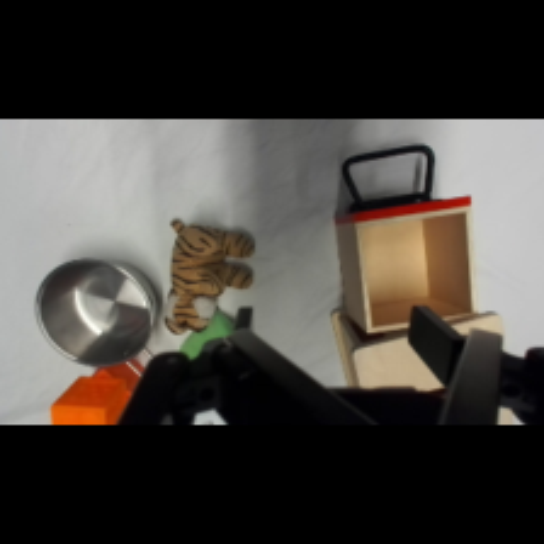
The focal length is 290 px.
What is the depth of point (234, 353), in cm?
10.4
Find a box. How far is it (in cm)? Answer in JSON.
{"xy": [377, 358], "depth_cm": 30.1}
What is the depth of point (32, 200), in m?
0.358
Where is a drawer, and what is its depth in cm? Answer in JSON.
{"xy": [411, 268], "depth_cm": 38.2}
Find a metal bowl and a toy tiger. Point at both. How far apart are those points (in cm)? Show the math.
Metal bowl: at (95, 309), depth ≈ 39.3 cm
Toy tiger: at (205, 275), depth ≈ 31.9 cm
Difference across the image ≈ 16.9 cm
Depth difference = 39.3 - 31.9 = 7.4 cm
Total distance = √(difference across the image² + depth difference²) = √(16.9² + 7.4²) = 18.4 cm
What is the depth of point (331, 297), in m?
0.399
